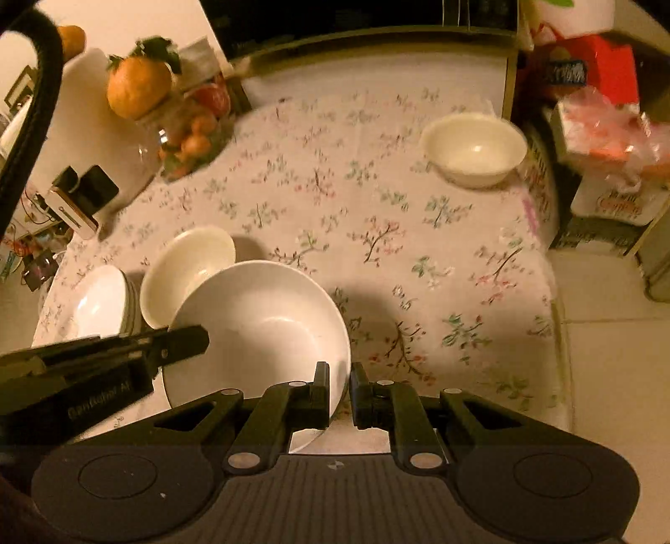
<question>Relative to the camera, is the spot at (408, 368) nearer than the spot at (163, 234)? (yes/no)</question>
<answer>yes</answer>
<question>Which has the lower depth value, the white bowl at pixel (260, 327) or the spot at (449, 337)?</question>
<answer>the white bowl at pixel (260, 327)</answer>
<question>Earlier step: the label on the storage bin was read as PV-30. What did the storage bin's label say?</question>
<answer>PV-30</answer>
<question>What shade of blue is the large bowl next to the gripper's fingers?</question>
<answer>It isn't blue; it's white.</answer>
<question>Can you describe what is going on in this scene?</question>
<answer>A black gripper is reaching over a table covered with a floral cloth, with a large white bowl at its fingertips. Other pale bowls sit on the table, and there is orange fruit near the back left. Bags and boxes are stacked off to the right of the table, above a tiled floor.</answer>
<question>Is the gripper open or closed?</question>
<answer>Nearly closed, with a narrow gap.</answer>
